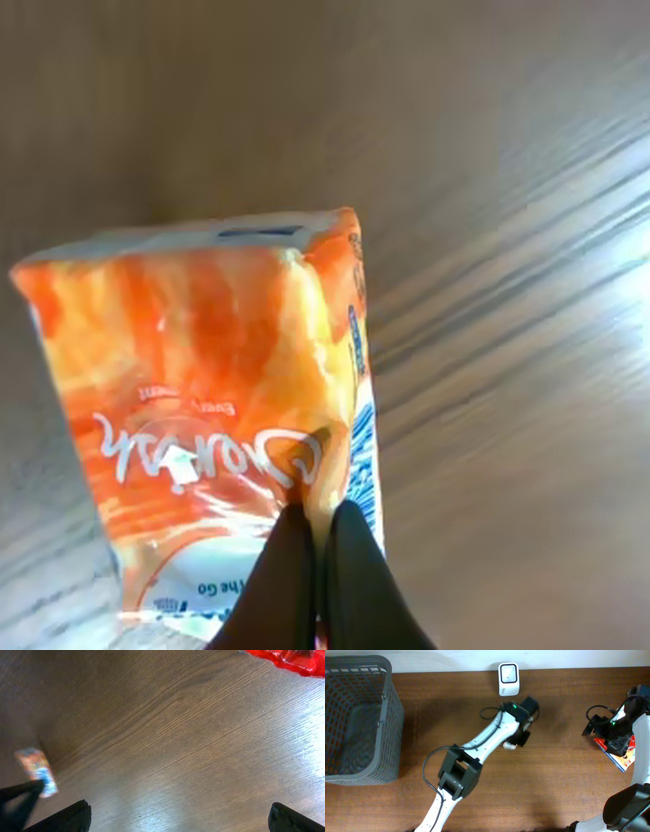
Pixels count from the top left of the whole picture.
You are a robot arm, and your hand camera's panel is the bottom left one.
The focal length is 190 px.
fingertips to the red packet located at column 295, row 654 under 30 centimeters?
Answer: yes
